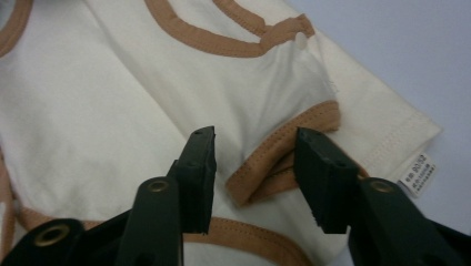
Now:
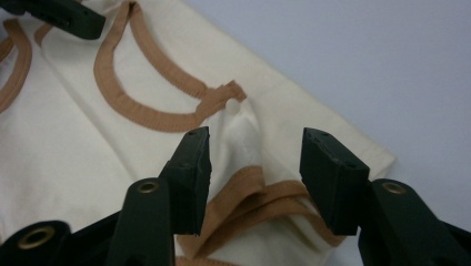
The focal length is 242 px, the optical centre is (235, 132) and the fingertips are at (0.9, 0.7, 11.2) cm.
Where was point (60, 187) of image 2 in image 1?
[74, 138]
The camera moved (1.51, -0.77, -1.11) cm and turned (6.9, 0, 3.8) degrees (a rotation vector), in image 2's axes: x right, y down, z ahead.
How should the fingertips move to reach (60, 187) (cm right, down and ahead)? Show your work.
Match in image 1: (74, 138)
Lens distortion: small
Without the rotation = (74, 138) rotated by (-6.9, 0, -3.8) degrees = (74, 178)
Disparity in x = 74 − 60 = 14 px
Pixels from centre = 74 − 235 = -161 px
Depth = (focal length × move right − pixels from centre × move ahead) ÷ disparity = (242 × 1.51 − (-161) × (-1.11)) ÷ 14 = (365.42 − 178.71) ÷ 14 = 186.71 ÷ 14 = 13.3 cm
Right of the camera = (x − centre x) × depth ÷ focal length = (60 − 235) × 13.3 ÷ 242 = -9.6 cm
Down from the camera = (y − centre y) × depth ÷ focal length = (187 − 132) × 13.3 ÷ 242 = 3.0 cm
Offset = (right, down, depth) − fingertips = (-9.6, 3.0, 13.3) − (0.9, 0.7, 11.2) = (-10.5, 2.3, 2.1) cm
Between the fingers? no
